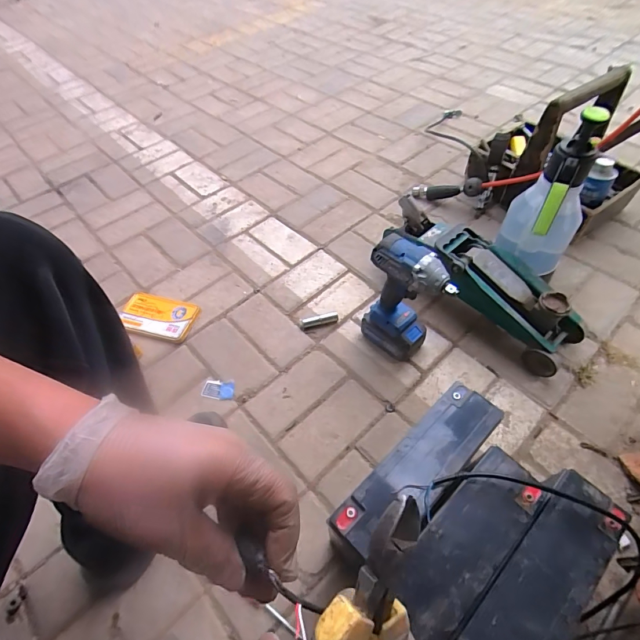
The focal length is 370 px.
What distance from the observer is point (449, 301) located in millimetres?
793

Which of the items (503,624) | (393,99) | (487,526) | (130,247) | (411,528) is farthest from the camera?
(393,99)

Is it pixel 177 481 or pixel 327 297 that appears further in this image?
pixel 327 297

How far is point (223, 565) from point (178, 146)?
135.3 centimetres

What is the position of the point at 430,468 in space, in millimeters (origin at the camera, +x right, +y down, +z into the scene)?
(134, 179, 451)

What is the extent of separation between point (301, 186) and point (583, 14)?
1821 millimetres

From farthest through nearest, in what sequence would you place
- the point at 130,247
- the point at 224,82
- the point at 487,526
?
the point at 224,82
the point at 130,247
the point at 487,526

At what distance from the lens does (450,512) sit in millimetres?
421

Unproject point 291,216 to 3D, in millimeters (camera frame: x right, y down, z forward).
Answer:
(-76, -280, 1010)

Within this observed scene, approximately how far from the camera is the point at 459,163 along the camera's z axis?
1.091m

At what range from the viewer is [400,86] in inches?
57.00

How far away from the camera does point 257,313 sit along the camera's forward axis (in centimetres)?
81.6

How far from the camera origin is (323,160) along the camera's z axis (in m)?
1.153

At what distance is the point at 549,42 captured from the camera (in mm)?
1590

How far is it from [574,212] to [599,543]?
0.562m

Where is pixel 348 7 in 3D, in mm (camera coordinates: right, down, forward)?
(168, -1828, 2182)

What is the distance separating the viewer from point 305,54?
1.731 m

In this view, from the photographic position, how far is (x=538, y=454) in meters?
0.613

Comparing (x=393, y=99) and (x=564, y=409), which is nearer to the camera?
(x=564, y=409)

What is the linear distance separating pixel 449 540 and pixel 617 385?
1.626 feet

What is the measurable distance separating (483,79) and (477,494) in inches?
61.43

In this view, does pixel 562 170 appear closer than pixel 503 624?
No

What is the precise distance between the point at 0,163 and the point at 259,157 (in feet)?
2.981
